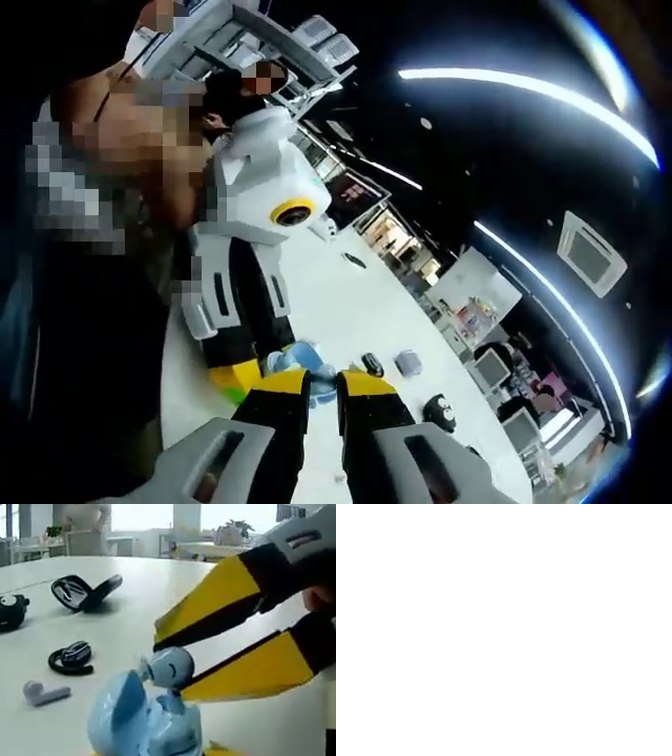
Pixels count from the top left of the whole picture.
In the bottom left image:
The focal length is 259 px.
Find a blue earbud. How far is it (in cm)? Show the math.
Pixel: (170, 669)
Opposite edges: (167, 649), (167, 689)
Apparent size = 689 - 649 = 40 px
True size ≈ 1.5 cm
Depth = focal length * true size / apparent size = 259 * 1.5 / 40 = 9.7 cm
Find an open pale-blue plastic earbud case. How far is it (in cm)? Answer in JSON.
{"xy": [144, 735], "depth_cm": 8.7}
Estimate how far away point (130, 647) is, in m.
0.24
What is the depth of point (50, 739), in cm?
12.6
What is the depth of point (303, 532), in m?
0.11
